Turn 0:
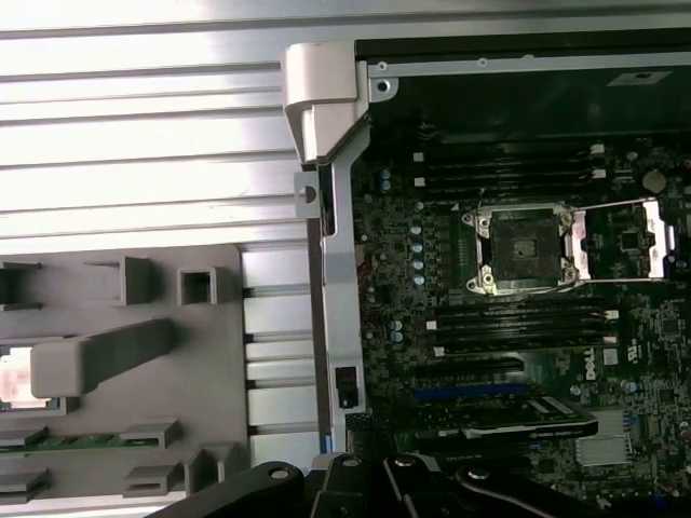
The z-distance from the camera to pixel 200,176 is 37.5 cm.
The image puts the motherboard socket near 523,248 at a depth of 35.5 cm.
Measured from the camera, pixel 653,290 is 36.0 cm away.
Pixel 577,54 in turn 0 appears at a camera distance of 21.0 cm.
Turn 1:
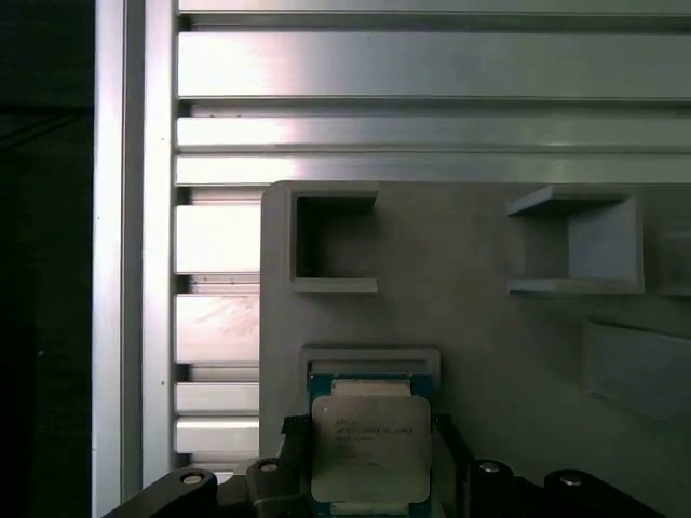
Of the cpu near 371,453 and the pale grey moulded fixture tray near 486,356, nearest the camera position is the cpu.
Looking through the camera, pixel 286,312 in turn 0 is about 37.3 cm away.
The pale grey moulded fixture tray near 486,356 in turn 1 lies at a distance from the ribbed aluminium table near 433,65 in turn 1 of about 13.4 cm.
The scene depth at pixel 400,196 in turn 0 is 35.6 cm.
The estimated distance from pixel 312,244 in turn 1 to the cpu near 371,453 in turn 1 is 8.6 cm.
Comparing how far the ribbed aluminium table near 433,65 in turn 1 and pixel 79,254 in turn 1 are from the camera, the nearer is the ribbed aluminium table near 433,65 in turn 1.
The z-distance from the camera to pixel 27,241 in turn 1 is 102.7 cm.
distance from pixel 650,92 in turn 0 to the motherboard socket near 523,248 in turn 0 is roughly 13.8 cm
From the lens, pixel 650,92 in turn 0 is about 26.7 cm away.
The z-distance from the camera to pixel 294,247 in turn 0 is 37.5 cm.
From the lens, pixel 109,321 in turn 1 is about 19.1 cm away.
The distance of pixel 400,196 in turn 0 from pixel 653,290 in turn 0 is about 23.0 cm.
